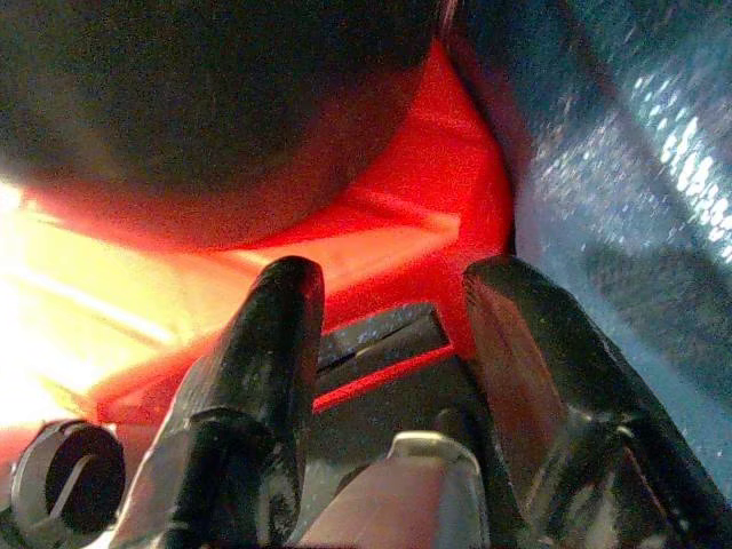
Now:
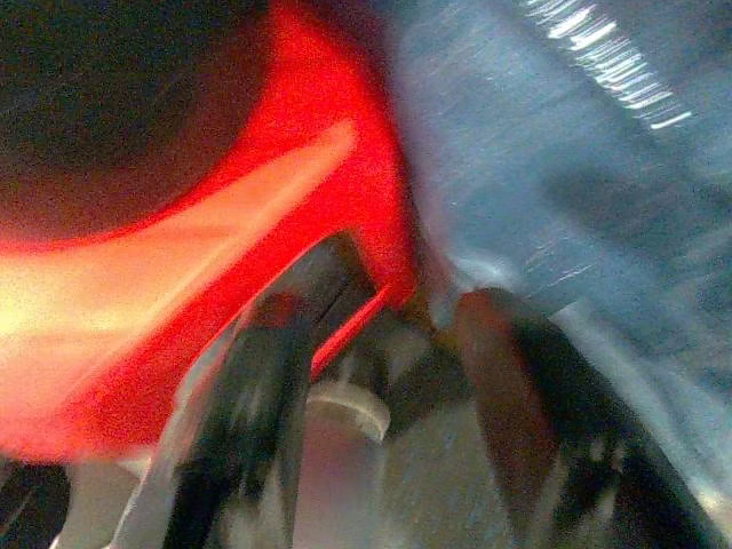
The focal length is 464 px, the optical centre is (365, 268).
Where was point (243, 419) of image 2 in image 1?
on the gripper
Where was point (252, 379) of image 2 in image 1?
on the gripper
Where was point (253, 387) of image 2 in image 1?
on the gripper
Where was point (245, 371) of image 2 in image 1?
on the gripper
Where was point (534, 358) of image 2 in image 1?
on the gripper
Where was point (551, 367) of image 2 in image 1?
on the gripper
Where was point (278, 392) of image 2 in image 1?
on the gripper
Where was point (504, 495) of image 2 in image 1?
on the gripper
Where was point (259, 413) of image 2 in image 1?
on the gripper
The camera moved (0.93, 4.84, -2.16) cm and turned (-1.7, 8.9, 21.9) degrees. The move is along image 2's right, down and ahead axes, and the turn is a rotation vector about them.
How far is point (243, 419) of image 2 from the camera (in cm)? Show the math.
In image 1: it moves with the camera, so can't triangulate
Depth by eye ≈ 6.1 cm
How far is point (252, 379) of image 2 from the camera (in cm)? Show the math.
In image 1: it moves with the camera, so can't triangulate
Depth by eye ≈ 6.6 cm
